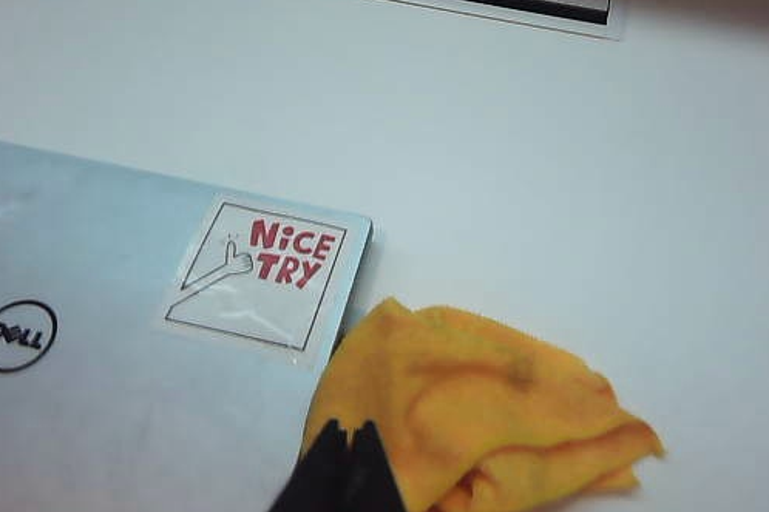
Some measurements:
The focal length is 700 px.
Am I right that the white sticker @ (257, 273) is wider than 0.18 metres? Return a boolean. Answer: false
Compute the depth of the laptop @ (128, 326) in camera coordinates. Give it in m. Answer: 0.373
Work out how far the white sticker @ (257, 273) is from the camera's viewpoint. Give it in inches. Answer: 15.4
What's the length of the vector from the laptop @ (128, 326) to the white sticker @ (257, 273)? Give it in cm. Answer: 7.0
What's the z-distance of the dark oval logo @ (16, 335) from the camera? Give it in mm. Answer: 369
